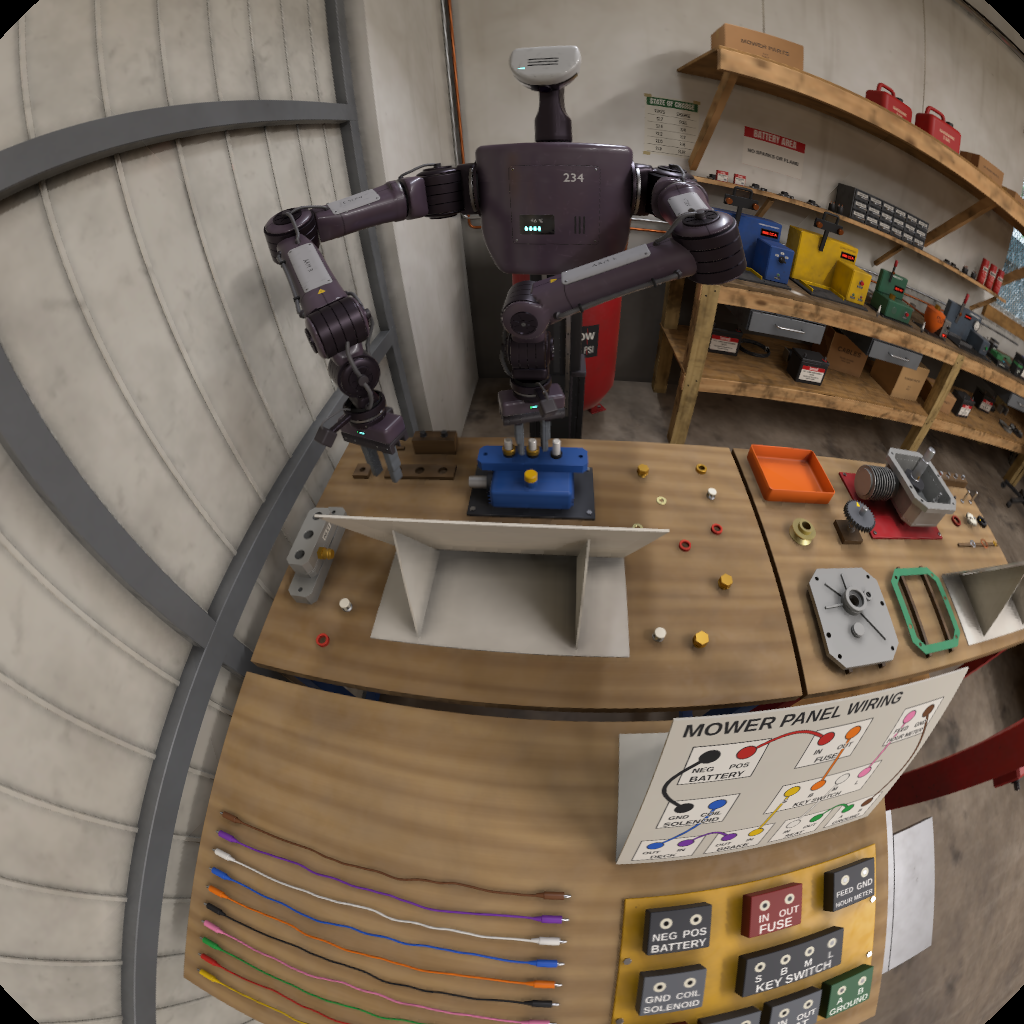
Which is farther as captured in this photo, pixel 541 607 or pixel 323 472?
pixel 323 472

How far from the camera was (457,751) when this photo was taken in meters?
0.527

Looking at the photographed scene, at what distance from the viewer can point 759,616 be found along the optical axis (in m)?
0.631

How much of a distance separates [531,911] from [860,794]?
47.0 cm

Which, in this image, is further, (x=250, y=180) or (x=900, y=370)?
(x=900, y=370)

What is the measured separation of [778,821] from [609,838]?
0.744ft

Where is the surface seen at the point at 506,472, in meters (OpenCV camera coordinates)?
(-0.011, -0.077, 0.817)

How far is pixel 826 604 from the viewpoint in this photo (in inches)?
23.80

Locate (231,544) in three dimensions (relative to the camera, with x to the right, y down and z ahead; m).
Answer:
(-0.578, 0.067, 0.732)

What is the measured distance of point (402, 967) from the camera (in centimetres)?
30.3

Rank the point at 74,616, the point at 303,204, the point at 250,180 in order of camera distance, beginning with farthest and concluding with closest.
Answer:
the point at 303,204
the point at 250,180
the point at 74,616

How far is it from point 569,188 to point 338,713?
3.155 ft

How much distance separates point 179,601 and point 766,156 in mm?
3044

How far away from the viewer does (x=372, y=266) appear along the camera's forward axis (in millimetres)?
1214

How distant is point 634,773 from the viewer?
487 millimetres

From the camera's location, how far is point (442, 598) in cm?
69.7

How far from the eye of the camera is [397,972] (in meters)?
0.296

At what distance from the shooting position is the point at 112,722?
1.257 feet

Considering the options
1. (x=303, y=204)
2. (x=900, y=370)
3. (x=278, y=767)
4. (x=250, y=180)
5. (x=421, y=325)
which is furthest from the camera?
(x=900, y=370)

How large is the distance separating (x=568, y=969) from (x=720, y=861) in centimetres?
25.1

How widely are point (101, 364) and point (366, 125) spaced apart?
1135 millimetres

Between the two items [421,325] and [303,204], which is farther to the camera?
[421,325]

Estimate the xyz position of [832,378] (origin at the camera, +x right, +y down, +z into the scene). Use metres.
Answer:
(1.941, -0.808, 1.938)
